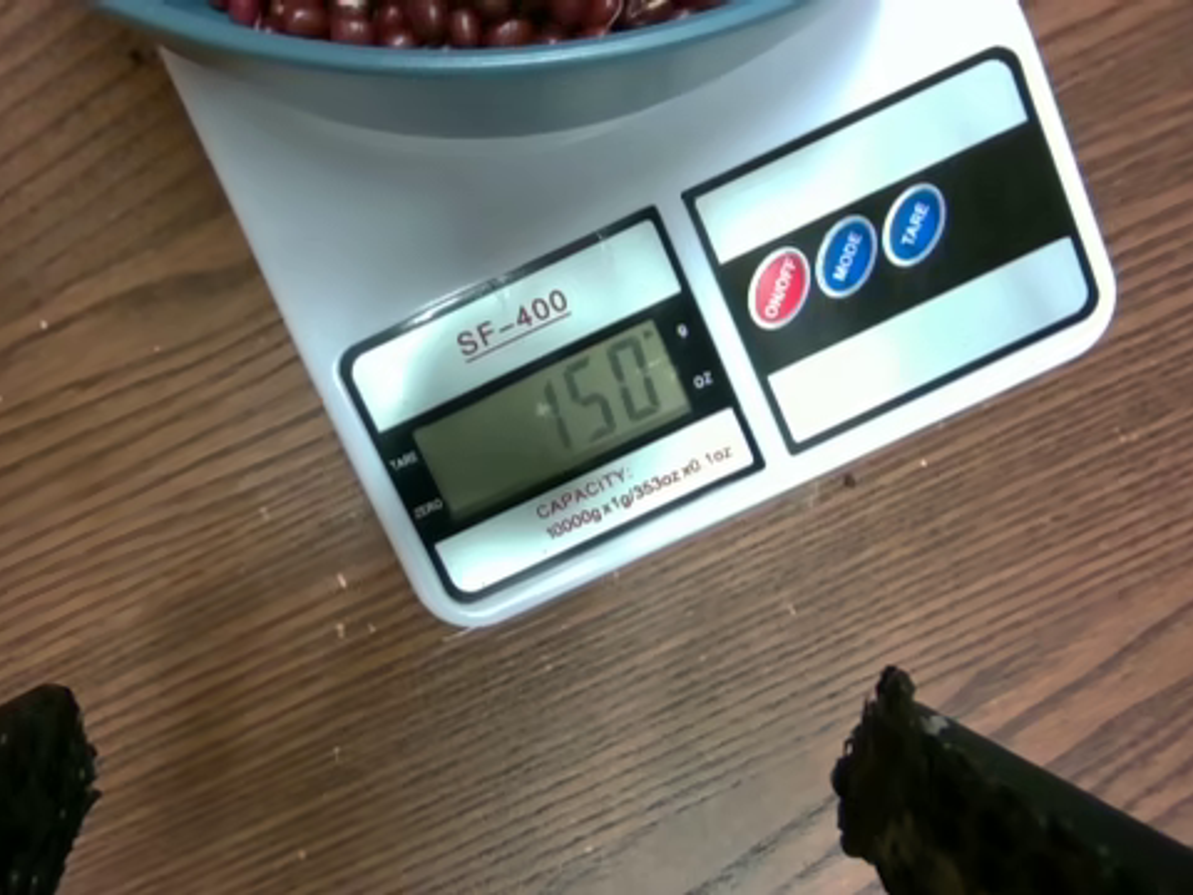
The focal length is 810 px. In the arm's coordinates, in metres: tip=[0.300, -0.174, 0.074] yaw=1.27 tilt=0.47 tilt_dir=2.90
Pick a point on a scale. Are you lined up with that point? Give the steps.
Scale: at (635, 312)
Where the gripper would land: (491, 623)
Offset right in the image ≈ 0.027 m
Offset up in the image ≈ 0.063 m
Image right, in the arm's axes = (cos(yaw), sin(yaw)) = (cos(1.27), sin(1.27)) = (0.296, 0.955)
Image up, in the arm's axes = (-sin(yaw), cos(yaw)) = (-0.955, 0.296)
Move = offset right × image right + offset up × image up = 0.027 × (0.296, 0.955) + 0.063 × (-0.955, 0.296) = (-0.052, 0.044) m
New position = tip + move = (0.300, -0.174) + (-0.052, 0.044) = (0.248, -0.130) m
Distance to move = √((-0.052)² + 0.044²) = 0.068 m
Lined up (within 0.02 m)? 0.068 ≥ 0.02, so no
